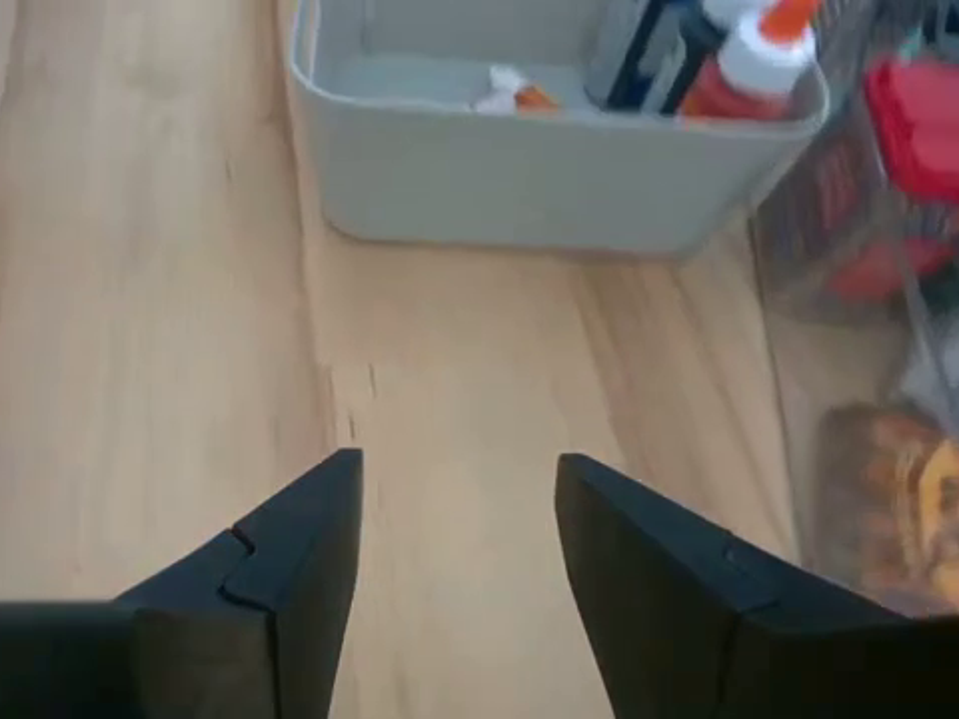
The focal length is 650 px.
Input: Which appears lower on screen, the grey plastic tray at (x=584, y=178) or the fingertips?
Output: the fingertips
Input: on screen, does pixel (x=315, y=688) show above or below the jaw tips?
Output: below
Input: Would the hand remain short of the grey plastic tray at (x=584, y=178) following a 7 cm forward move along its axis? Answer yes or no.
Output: yes
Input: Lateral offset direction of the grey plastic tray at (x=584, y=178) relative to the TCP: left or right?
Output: right
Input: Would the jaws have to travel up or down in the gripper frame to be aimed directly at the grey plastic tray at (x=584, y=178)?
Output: up
